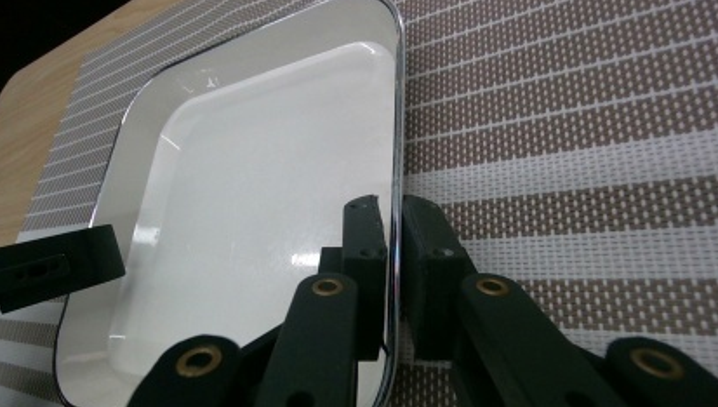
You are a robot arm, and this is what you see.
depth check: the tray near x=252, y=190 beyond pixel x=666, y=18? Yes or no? yes
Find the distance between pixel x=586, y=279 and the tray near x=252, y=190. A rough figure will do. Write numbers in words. one hundred nineteen millimetres
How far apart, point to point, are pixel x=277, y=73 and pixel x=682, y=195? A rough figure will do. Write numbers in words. one hundred fifty-one millimetres
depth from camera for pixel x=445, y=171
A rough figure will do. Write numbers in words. one hundred sixteen millimetres
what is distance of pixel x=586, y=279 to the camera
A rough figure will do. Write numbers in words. eighty-nine millimetres
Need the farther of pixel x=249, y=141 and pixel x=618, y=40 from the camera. pixel x=249, y=141
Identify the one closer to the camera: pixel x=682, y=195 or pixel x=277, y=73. pixel x=682, y=195
